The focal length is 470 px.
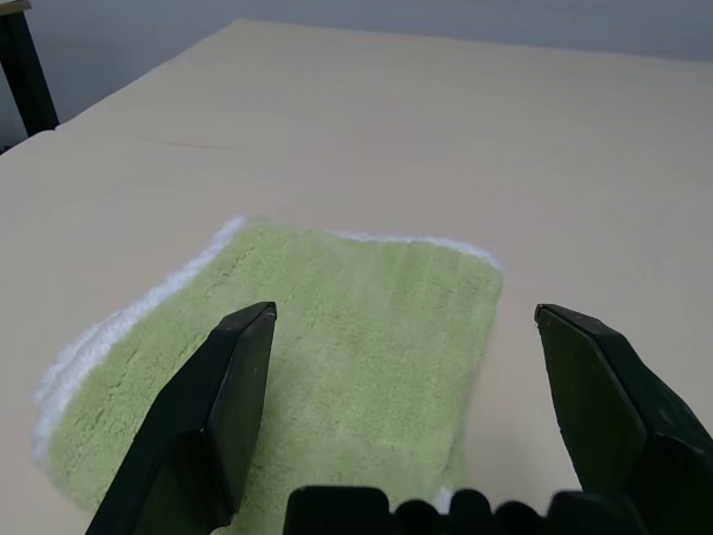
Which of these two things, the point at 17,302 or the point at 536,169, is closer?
the point at 17,302

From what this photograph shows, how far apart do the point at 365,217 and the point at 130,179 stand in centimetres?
18.8

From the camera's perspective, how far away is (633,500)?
0.248ft

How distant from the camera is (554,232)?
329 millimetres

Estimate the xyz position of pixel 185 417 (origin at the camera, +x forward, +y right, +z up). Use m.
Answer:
(0.075, -0.028, -0.024)

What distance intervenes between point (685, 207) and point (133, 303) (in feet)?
1.353

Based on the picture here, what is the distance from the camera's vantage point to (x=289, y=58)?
2.280 feet

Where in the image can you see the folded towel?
(341,342)

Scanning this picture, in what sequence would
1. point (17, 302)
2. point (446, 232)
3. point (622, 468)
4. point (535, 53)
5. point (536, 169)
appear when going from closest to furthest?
1. point (622, 468)
2. point (17, 302)
3. point (446, 232)
4. point (536, 169)
5. point (535, 53)

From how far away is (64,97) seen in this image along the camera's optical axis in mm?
1422

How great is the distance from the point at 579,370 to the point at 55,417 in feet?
0.654

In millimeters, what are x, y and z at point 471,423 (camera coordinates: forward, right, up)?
(197, 50, -67)

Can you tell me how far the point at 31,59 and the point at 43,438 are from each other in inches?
47.83

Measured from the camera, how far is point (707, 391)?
0.217 m

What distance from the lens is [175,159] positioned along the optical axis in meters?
0.392

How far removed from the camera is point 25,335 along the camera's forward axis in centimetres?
22.7

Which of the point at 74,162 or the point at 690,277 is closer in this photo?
the point at 690,277

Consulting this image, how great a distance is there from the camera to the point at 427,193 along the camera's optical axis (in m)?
0.366
